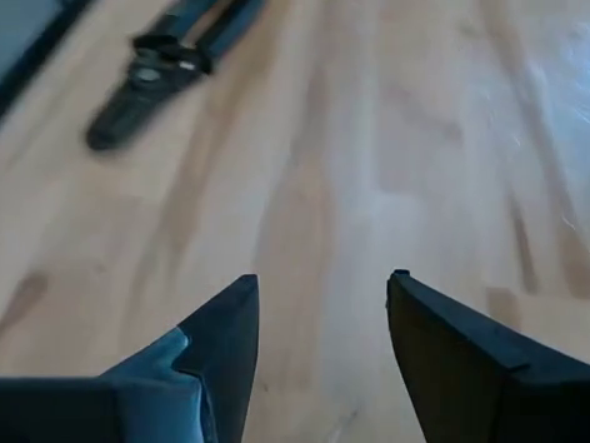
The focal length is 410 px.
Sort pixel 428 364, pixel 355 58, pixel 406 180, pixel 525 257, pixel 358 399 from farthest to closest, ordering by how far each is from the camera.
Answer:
pixel 355 58 → pixel 406 180 → pixel 525 257 → pixel 358 399 → pixel 428 364

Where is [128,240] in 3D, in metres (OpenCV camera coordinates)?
(-0.069, 0.008, 0.165)

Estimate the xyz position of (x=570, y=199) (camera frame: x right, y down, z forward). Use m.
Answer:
(0.122, -0.010, 0.179)

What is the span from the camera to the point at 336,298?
15.2cm

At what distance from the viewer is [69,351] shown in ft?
0.46

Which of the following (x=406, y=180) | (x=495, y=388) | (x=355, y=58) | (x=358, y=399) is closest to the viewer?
(x=495, y=388)

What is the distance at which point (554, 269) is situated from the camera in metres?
0.16

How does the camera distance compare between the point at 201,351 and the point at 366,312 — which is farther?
the point at 366,312

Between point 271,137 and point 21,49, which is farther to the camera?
point 21,49

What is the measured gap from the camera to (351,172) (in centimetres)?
18.7

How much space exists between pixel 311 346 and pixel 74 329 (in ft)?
0.28

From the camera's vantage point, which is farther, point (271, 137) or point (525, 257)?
point (271, 137)

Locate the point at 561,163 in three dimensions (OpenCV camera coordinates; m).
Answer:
(0.126, -0.027, 0.192)

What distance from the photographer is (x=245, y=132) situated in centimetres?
20.0

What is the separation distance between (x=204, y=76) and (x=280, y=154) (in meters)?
0.07

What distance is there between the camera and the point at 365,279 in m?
0.16

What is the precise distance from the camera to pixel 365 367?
0.14m

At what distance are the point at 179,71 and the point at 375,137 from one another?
109mm

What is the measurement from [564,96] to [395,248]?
0.14 meters

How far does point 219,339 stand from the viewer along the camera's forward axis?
6.9 centimetres

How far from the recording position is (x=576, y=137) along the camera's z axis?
0.660 feet

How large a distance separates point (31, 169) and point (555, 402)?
210mm

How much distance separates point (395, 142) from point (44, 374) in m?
0.17
